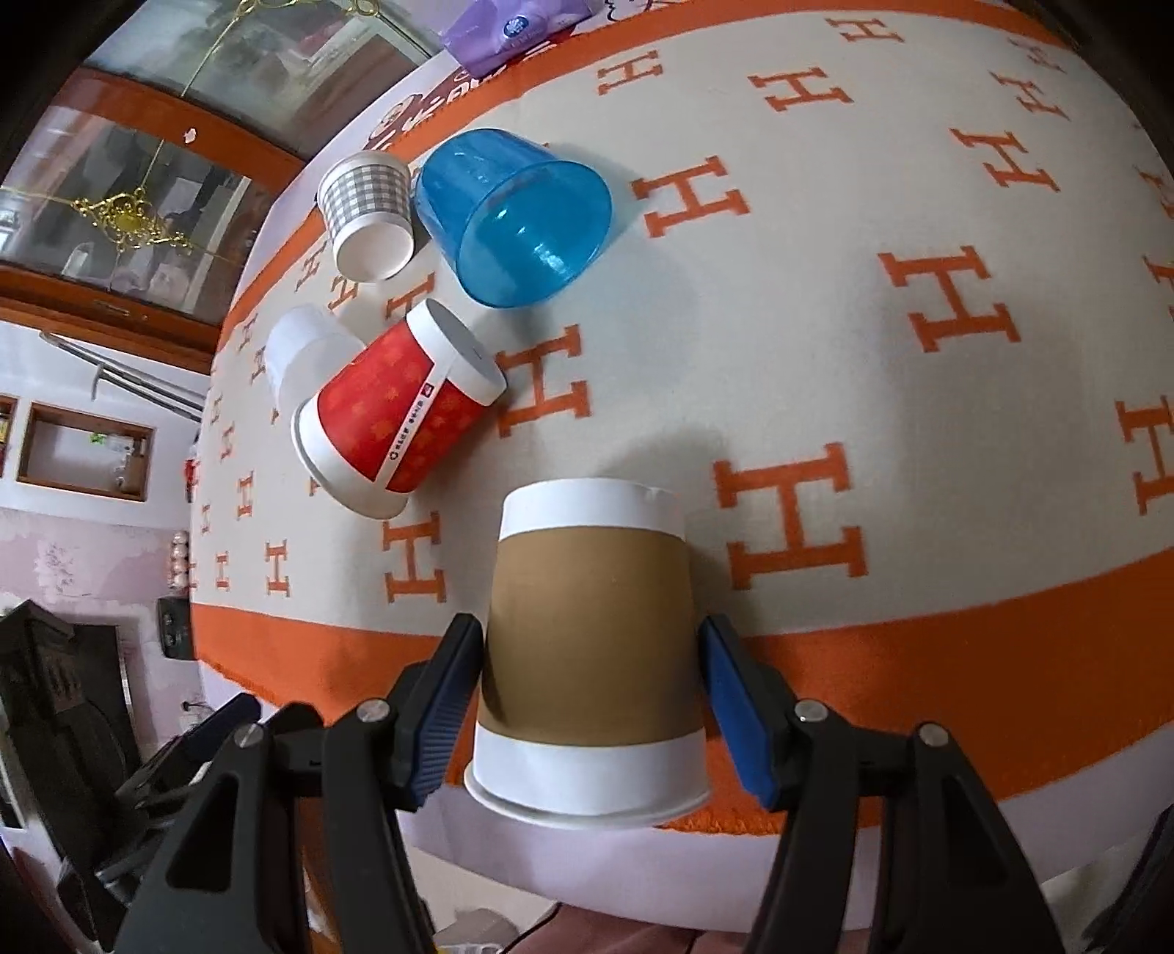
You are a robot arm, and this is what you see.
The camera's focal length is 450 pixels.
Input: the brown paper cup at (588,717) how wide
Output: 5 centimeters
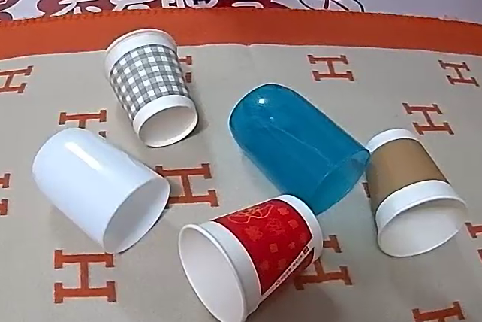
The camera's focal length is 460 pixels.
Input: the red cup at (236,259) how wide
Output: 6 centimeters
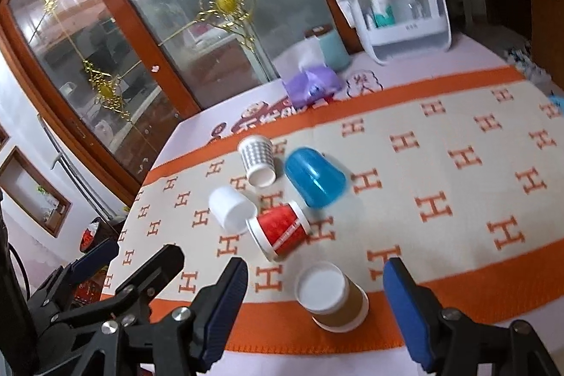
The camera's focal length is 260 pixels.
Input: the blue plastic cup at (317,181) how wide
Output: 7 centimeters
